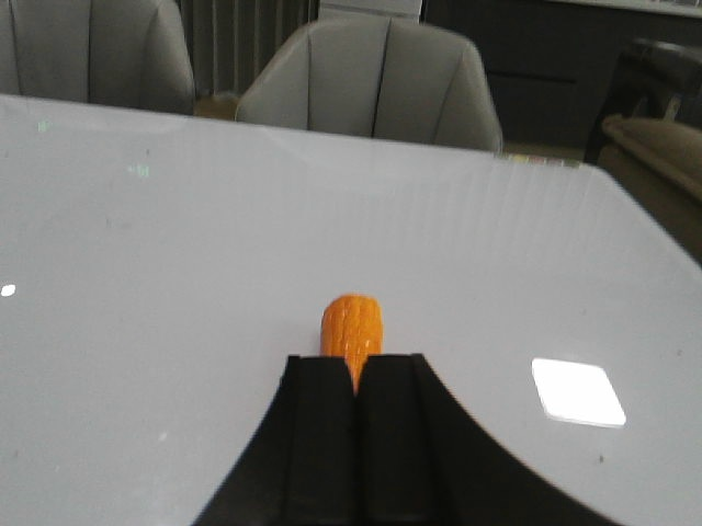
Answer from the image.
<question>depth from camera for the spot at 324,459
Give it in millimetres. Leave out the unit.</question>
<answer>86</answer>
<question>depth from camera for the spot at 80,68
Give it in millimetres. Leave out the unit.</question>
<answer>1137</answer>
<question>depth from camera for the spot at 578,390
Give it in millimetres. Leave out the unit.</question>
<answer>393</answer>
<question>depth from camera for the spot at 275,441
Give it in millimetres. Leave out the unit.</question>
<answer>90</answer>
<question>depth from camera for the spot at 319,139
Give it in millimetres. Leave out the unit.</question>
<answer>862</answer>
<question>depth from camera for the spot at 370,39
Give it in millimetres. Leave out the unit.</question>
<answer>1016</answer>
